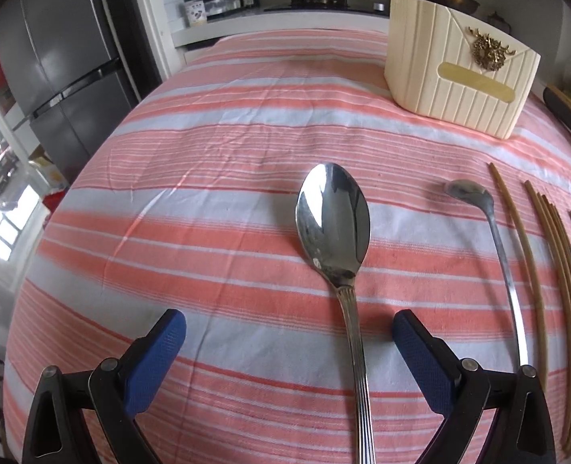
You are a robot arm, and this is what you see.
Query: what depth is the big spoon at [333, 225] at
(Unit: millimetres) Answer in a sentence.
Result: Along the camera's viewing axis, the big spoon at [333, 225] is 128 mm out.
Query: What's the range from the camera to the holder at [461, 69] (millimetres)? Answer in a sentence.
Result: The distance from the camera to the holder at [461, 69] is 149 mm.
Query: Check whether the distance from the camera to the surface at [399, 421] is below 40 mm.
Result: No.
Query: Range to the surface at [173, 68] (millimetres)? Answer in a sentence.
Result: Relative to the camera, the surface at [173, 68] sits at a depth of 544 mm.
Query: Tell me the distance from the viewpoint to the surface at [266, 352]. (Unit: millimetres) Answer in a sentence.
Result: The z-distance from the camera to the surface at [266, 352] is 103 mm.
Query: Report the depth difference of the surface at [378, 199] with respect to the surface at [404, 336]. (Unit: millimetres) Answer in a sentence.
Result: Along the depth axis, the surface at [378, 199] lies beyond the surface at [404, 336] by 57 mm.
